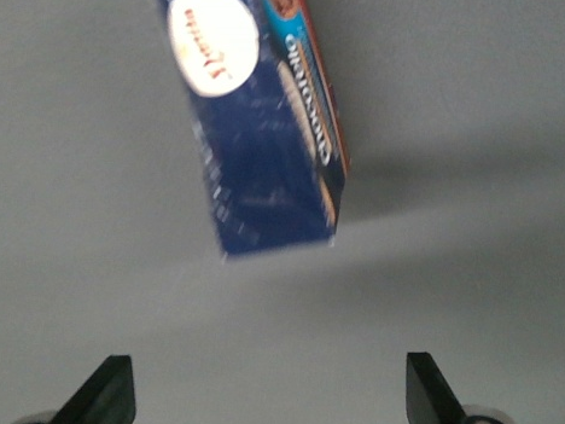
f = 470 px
camera-to-point (108, 389) distance (metres): 0.13
point (100, 412) depth value (metres): 0.13
lens-to-point (23, 423) distance (metres): 0.11
lens-to-point (88, 401) distance (metres): 0.12
viewer distance to point (420, 385) (metres): 0.13
